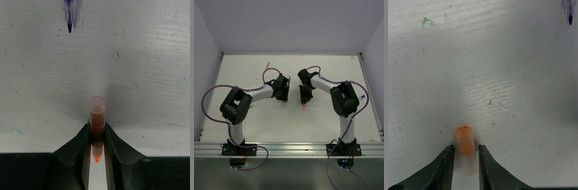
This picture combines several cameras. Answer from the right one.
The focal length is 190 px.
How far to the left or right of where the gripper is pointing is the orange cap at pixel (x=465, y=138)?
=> Left: 0.3 centimetres
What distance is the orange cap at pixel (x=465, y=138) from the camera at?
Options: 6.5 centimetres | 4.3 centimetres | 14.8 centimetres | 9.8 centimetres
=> 14.8 centimetres
